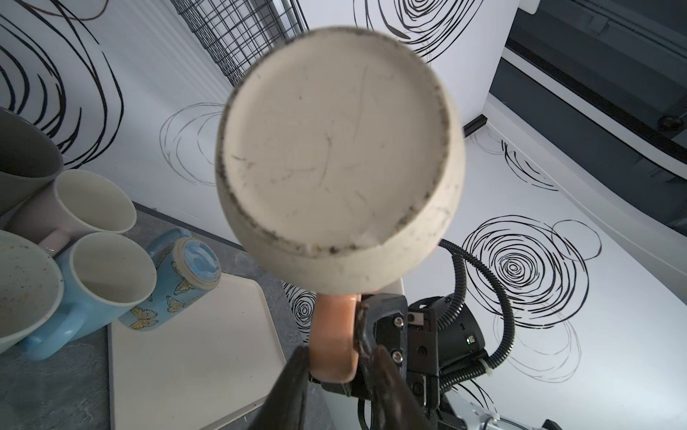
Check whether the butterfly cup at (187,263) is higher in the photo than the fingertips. Yes.
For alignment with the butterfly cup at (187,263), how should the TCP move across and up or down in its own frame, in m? Move the gripper 0.206 m to the left and 0.109 m down.
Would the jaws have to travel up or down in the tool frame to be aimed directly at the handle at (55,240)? For pointing at the handle at (55,240), the required vertical shift in gripper coordinates is down.
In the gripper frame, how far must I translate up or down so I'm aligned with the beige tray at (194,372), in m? The TCP, moving up or down in the gripper's frame to center on the beige tray at (194,372), needs to go 0.287 m down.
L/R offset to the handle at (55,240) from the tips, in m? Just about 0.271 m to the left.
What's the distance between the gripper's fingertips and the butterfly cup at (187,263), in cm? My estimate: 31.3 cm.
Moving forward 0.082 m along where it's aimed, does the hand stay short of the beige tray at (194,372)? Yes
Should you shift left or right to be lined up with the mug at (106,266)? The mug at (106,266)? left.
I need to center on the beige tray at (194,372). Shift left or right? Left, no doubt.
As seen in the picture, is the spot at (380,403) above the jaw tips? No.
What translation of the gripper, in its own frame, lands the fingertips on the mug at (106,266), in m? Using the gripper's own axes, the move from the fingertips to the mug at (106,266) is 0.272 m to the left, 0.084 m down and 0.170 m forward.
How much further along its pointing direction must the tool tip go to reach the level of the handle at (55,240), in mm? Close to 139 mm.
